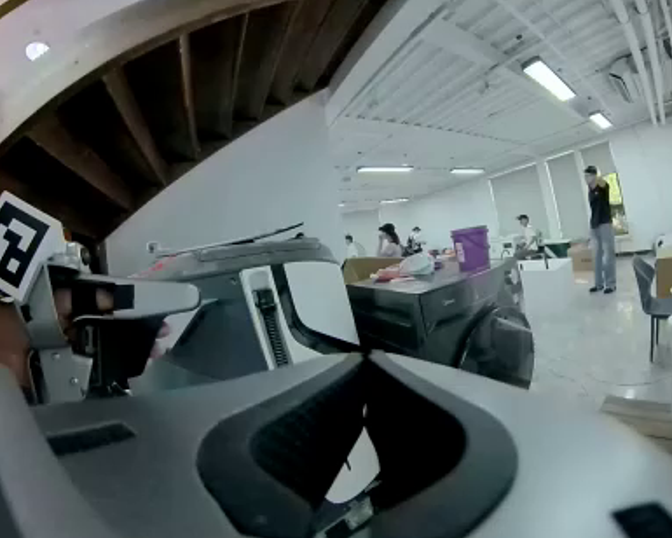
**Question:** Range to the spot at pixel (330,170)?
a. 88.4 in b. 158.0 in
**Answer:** a

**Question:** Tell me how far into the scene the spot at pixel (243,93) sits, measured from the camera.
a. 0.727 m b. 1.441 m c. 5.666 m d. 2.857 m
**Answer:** b

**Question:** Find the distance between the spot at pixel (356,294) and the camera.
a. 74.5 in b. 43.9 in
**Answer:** b

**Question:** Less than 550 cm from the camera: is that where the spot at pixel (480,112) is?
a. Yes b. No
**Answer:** a

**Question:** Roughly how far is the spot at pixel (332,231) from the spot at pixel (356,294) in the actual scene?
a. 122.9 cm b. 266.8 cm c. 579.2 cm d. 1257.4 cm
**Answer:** a

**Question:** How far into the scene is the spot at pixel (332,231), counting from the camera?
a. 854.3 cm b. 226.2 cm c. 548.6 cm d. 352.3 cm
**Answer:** b

